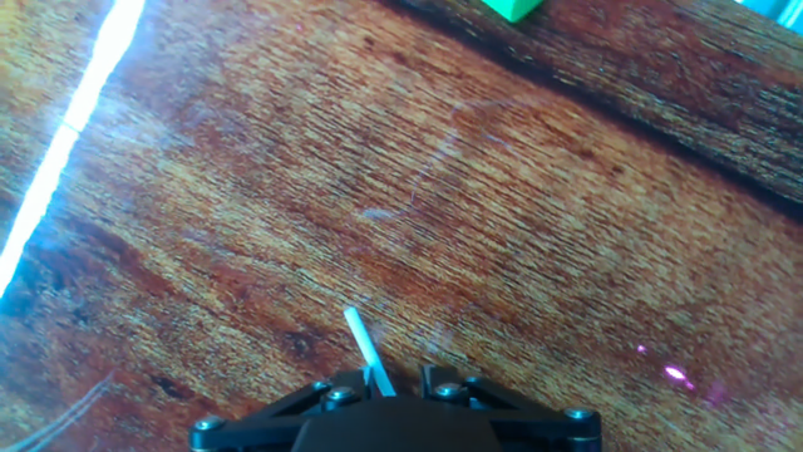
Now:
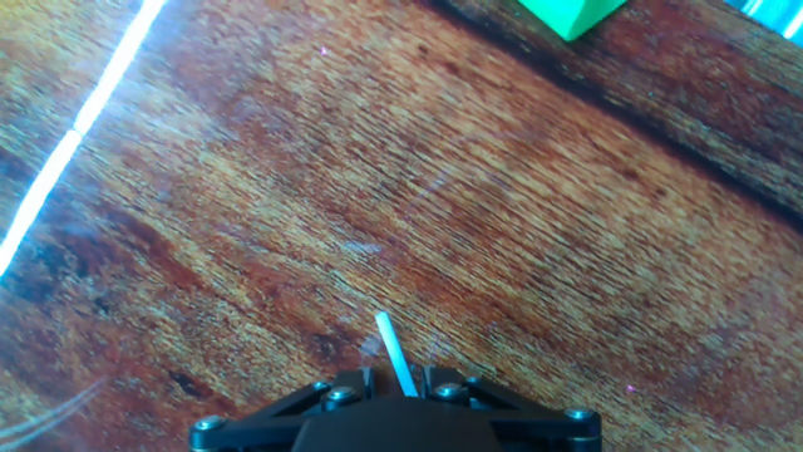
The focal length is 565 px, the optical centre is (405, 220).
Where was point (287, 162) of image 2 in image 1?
[245, 164]
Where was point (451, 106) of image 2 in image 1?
[401, 96]
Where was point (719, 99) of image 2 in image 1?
[672, 71]
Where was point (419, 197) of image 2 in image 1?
[378, 191]
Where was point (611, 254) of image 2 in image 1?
[572, 235]
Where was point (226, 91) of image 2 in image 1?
[177, 96]
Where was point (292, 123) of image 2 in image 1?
[246, 125]
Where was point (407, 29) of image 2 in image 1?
[351, 21]
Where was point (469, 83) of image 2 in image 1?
[418, 72]
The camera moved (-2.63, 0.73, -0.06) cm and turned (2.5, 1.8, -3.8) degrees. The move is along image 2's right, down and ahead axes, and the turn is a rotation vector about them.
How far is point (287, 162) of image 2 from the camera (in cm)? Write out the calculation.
Same point in image 1: (245, 164)
Lens distortion: small
Corrected for the turn = (245, 164) rotated by (-2.5, -1.8, 3.8) degrees = (230, 177)
Disparity in x = 230 - 287 = -57 px
Pixels from centre = 230 - 405 = -175 px
Depth = (focal length * move right - pixels from centre * move ahead) / disparity = (565 * (-2.63) - (-175) * (-0.06)) / (-57) = (-1485.95 - 10.5) / (-57) = -1496.45 / (-57) = 26.3 cm
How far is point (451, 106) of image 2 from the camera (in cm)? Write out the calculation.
Same point in image 1: (401, 96)
Lens distortion: small
Corrected for the turn = (401, 96) rotated by (-2.5, -1.8, 3.8) degrees = (391, 121)
Disparity in x = 391 - 451 = -60 px
Pixels from centre = 391 - 405 = -14 px
Depth = (focal length * move right - pixels from centre * move ahead) / disparity = (565 * (-2.63) - (-14) * (-0.06)) / (-60) = (-1485.95 - 0.84) / (-60) = -1486.79 / (-60) = 24.8 cm
